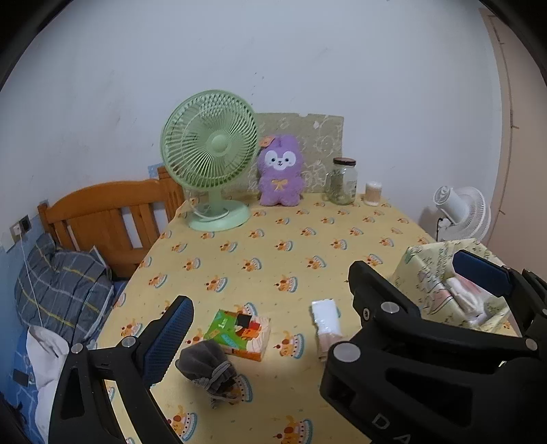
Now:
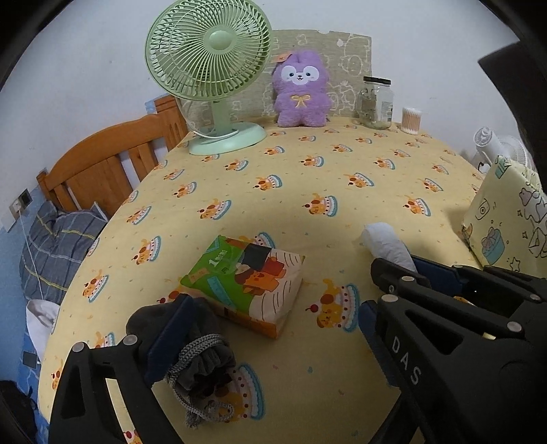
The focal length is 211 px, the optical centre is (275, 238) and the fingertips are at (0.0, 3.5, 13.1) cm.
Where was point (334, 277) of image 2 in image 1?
[290, 330]
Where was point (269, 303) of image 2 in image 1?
[255, 344]
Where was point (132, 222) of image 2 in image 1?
[153, 285]
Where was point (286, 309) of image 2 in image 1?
[264, 346]
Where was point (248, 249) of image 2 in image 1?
[239, 316]
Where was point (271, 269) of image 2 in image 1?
[253, 327]
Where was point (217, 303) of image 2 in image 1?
[227, 347]
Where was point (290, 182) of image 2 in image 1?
[267, 265]
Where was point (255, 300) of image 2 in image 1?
[248, 342]
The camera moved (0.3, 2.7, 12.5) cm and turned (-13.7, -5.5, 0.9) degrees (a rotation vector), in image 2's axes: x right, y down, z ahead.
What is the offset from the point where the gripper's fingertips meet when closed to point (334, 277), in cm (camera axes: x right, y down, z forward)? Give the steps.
In image 1: (290, 330)
Lens distortion: small
Corrected for the turn = (290, 330) rotated by (13.7, 5.5, -0.9) degrees = (310, 275)
Disparity in x = 310 - 334 = -24 px
Pixels from centre = 310 - 275 = 35 px
Depth = (focal length × move right - pixels from centre × move ahead) / disparity = (211 × 0.3 - 35 × 12.5) / (-24) = (63.3 - 437.5) / (-24) = -374.2 / (-24) = 15.6 cm
Right of the camera ≈ 4.5 cm
Down from the camera ≈ 3.0 cm
From the fingertips = (right, down, depth) - fingertips = (4.5, 3.0, 15.6) - (0.0, 3.5, 13.1) = (4.5, -0.5, 2.5) cm
Is that point where the fingertips would close? no
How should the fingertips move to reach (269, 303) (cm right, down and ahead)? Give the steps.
In image 1: (255, 344)
Lens distortion: too large to triangulate
Depth ≈ 11.4 cm
Right of the camera = (x - centre x) × depth / focal length = (269 - 275) × 11.4 / 211 = -0.3 cm
Down from the camera = (y - centre y) × depth / focal length = (303 - 238) × 11.4 / 211 = 3.5 cm
From the fingertips = (right, down, depth) - fingertips = (-0.3, 3.5, 11.4) - (0.0, 3.5, 13.1) = (-0.3, 0.0, -1.7) cm
Is that point where the fingertips would close? yes
